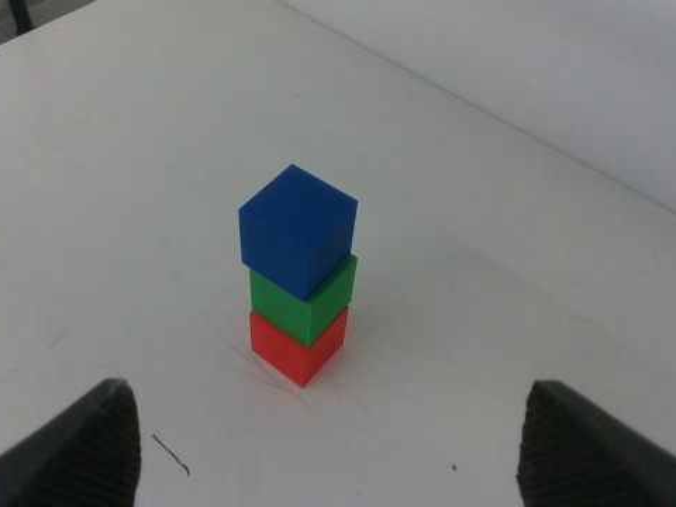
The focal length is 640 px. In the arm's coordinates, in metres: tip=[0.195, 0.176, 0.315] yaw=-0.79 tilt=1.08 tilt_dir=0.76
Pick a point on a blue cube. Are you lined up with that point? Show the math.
Blue cube: at (297, 217)
Where the gripper would land if lowered vertically: below the picture
Gap right in the picture ~ -0.004 m
Gap up in the picture ~ 0.199 m
Picture right, in the arm's axes = (cos(yaw), sin(yaw)) = (cos(-0.79), sin(-0.79)) = (0.704, -0.710)
Picture up, in the arm's axes = (-sin(yaw), cos(yaw)) = (0.710, 0.704)
Move = gap right * picture right + gap up * picture up = -0.004 * (0.704, -0.710) + 0.199 * (0.710, 0.704) = (0.138, 0.143) m
Target = tip + move = (0.195, 0.176) + (0.138, 0.143) = (0.333, 0.319) m
Distance to move = sqrt(0.138**2 + 0.143**2) = 0.199 m
Lined up (within 0.02 m)? 0.199 >= 0.02, so no
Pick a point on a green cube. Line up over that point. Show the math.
Green cube: at (302, 317)
Where the gripper would land if lowered vertically: below the picture
Gap right in the picture ~ 0.003 m
Gap up in the picture ~ 0.180 m
Picture right, in the arm's axes = (cos(yaw), sin(yaw)) = (cos(-0.79), sin(-0.79)) = (0.704, -0.710)
Picture up, in the arm's axes = (-sin(yaw), cos(yaw)) = (0.710, 0.704)
Move = gap right * picture right + gap up * picture up = 0.003 * (0.704, -0.710) + 0.180 * (0.710, 0.704) = (0.130, 0.125) m
Target = tip + move = (0.195, 0.176) + (0.130, 0.125) = (0.325, 0.301) m
Distance to move = sqrt(0.130**2 + 0.125**2) = 0.180 m
Lined up before the move (within 0.02 m)? 0.180 >= 0.02, so no
